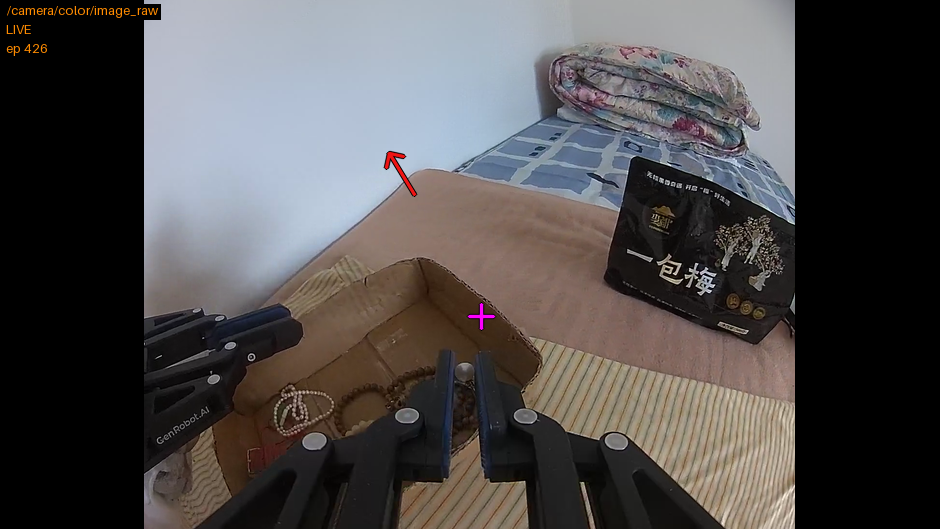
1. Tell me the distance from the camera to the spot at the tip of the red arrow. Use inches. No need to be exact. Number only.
20
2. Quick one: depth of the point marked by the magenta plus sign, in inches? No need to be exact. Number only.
10
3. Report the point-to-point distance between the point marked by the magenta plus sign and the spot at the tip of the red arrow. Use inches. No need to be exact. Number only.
15
